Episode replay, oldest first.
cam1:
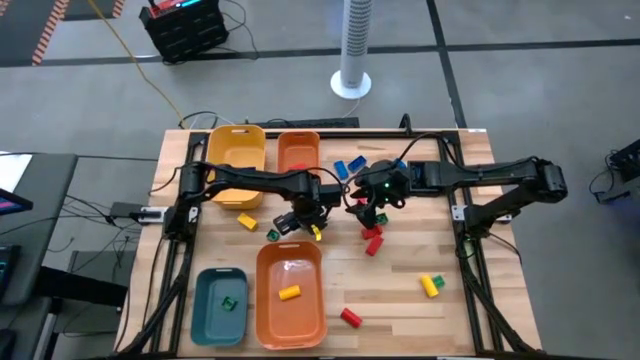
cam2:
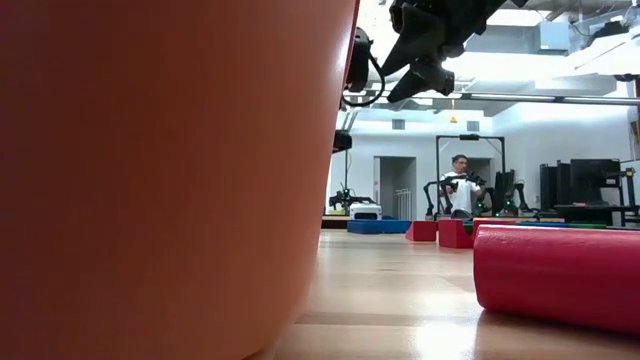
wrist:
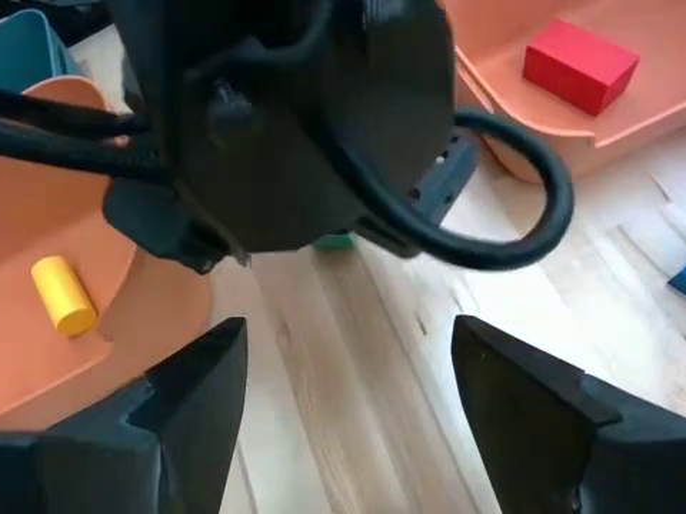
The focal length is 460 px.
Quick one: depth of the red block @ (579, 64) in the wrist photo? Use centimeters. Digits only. 29.5
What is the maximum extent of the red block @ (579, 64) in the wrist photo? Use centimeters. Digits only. 6.7
